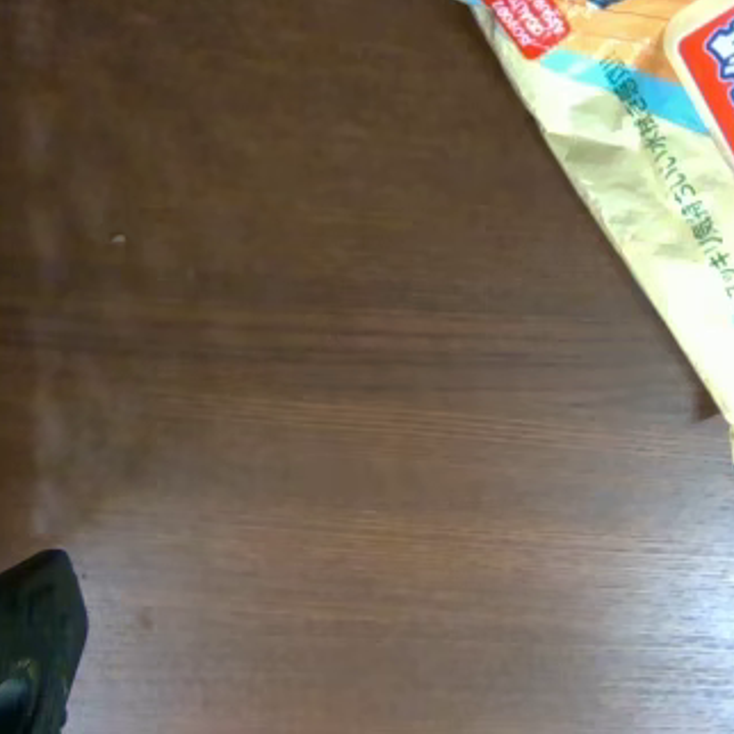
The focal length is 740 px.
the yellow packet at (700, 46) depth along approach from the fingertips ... 17.8 cm
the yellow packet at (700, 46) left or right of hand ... right
